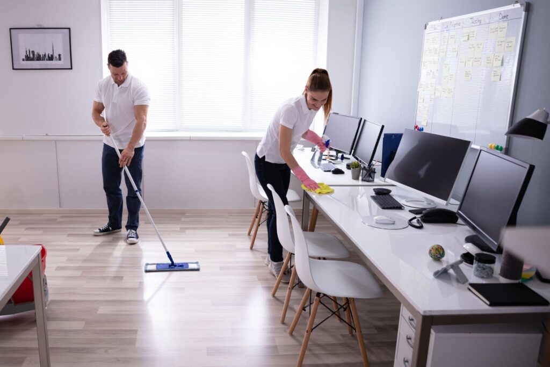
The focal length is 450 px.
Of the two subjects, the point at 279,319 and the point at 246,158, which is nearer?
the point at 279,319

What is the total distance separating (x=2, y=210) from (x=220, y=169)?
2.30m

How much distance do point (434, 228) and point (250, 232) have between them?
2253mm

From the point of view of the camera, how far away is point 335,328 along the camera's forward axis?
2.60 m

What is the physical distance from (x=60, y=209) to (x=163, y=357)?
9.95 feet

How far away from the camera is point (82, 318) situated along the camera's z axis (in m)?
2.66

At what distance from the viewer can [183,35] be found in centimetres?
478

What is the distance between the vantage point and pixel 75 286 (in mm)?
3084

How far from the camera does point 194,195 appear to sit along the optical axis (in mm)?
4855

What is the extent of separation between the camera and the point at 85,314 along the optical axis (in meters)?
2.71

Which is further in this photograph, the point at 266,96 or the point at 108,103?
the point at 266,96

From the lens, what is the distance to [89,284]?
311 cm

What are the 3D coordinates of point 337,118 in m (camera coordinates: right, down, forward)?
(0.57, -0.60, 4.11)

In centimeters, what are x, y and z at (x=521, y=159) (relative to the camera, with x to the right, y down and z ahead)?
(129, -13, 233)

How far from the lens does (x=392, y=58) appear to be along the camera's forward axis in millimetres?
3896

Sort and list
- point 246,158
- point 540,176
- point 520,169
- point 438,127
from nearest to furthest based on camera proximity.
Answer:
point 520,169, point 540,176, point 438,127, point 246,158

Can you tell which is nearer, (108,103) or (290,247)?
(290,247)

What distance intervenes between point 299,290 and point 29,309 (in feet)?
5.49

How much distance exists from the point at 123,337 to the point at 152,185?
8.18 ft

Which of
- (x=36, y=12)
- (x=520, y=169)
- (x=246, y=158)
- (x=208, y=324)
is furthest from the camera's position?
(x=36, y=12)

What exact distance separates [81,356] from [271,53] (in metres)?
3.64

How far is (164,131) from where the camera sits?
5004 millimetres

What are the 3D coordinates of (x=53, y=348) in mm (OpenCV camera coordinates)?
(-1170, 871, 2361)
